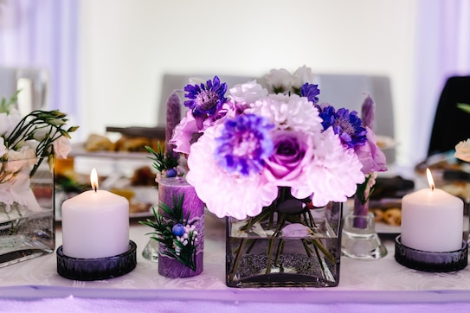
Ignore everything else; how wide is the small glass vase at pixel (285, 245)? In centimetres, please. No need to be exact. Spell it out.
Twelve centimetres

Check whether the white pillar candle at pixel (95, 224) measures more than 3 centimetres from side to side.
Yes

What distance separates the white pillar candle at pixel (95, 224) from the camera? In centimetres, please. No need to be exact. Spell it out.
Eighty-six centimetres

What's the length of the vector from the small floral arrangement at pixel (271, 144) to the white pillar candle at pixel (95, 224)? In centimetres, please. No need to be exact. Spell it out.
Twenty-two centimetres

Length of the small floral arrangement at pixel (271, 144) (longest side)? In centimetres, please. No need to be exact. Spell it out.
Twenty centimetres

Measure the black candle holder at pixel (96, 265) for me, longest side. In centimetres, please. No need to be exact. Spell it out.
Eight centimetres

